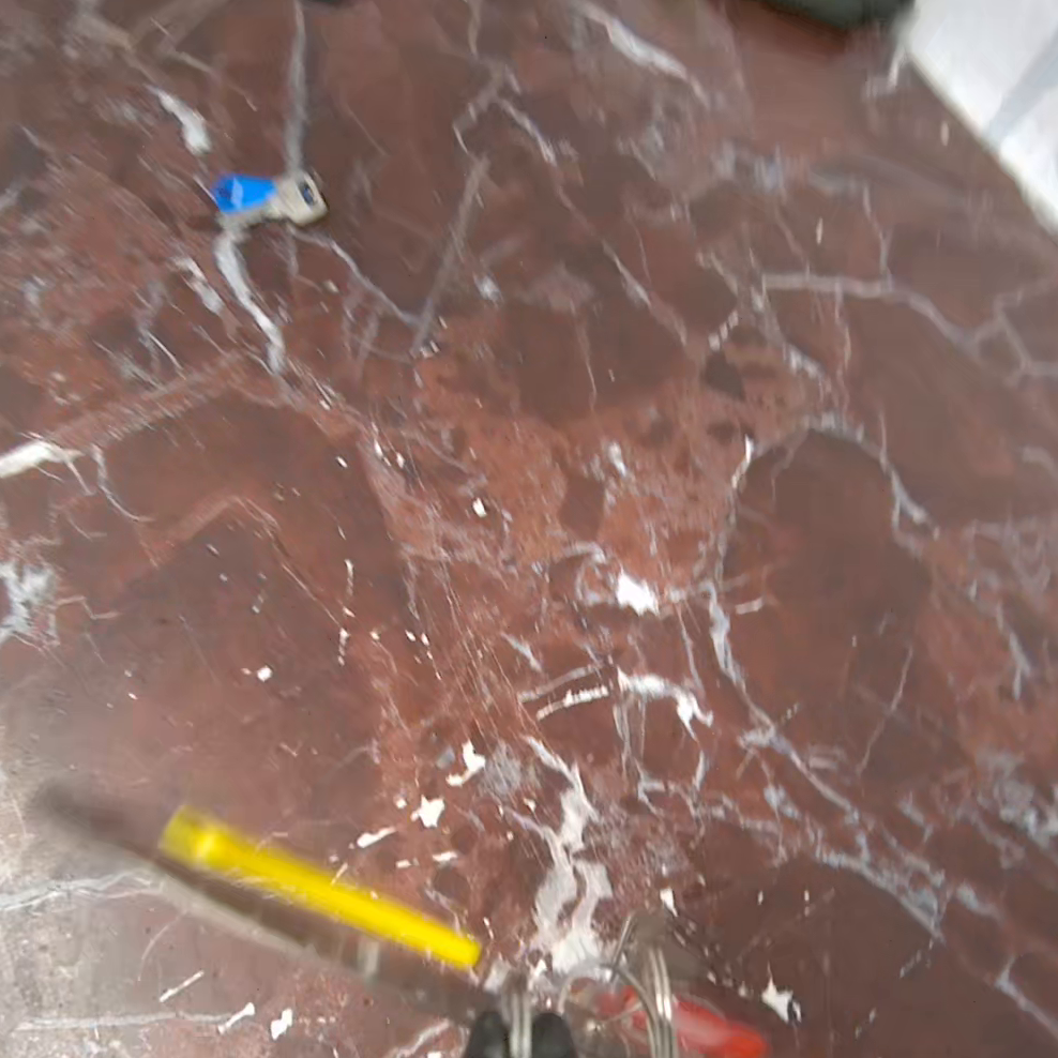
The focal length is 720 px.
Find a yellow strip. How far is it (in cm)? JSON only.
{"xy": [217, 850], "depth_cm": 26.0}
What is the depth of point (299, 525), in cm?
31.1
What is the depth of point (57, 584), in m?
0.29
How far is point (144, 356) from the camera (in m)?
0.33
